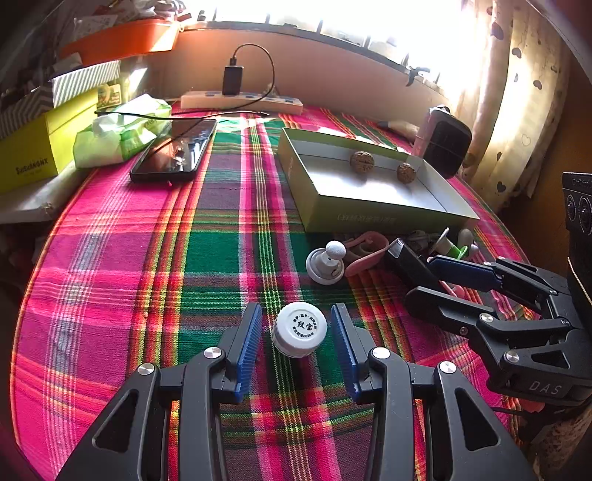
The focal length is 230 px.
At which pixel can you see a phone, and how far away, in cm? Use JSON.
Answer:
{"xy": [174, 152], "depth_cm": 21.1}

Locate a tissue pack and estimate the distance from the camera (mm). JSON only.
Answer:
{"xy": [118, 133], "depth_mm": 167}

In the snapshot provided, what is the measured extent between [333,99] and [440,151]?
0.35 metres

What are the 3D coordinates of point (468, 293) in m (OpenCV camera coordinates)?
(0.175, 0.042, 0.181)

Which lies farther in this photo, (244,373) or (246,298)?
(246,298)

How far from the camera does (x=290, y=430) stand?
8.7cm

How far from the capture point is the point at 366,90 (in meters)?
0.51

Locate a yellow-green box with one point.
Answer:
[41, 148]

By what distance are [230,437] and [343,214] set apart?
16.2cm

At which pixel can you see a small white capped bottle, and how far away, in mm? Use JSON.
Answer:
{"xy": [300, 328], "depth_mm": 109}

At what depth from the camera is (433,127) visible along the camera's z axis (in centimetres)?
31.3

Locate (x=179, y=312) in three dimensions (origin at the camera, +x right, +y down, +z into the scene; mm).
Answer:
(-67, 35, 117)

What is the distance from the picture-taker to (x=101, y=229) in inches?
5.34

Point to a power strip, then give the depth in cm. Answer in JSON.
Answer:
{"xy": [241, 100], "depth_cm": 37.2}

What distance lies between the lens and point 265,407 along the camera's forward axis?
9.4 cm

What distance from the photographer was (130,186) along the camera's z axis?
17.5cm

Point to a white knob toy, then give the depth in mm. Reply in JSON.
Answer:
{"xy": [326, 261], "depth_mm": 143}

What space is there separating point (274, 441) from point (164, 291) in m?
0.11

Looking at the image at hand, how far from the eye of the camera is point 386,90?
0.51 m

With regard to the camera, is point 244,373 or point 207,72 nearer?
point 244,373

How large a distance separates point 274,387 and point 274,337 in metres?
0.03

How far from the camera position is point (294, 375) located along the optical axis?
10.9 cm

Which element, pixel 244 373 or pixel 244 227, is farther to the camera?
pixel 244 227
